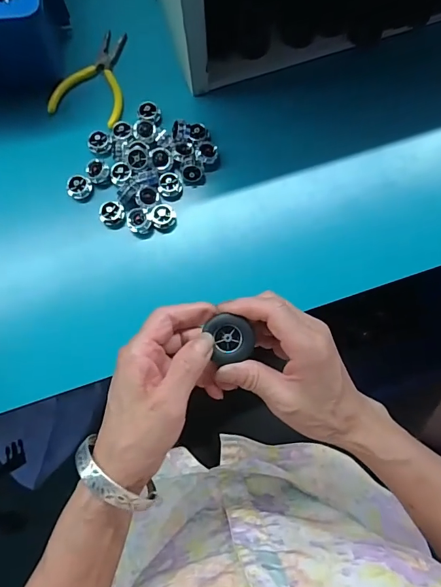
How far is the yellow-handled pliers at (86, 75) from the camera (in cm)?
46.0
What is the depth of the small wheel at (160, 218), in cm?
42.6
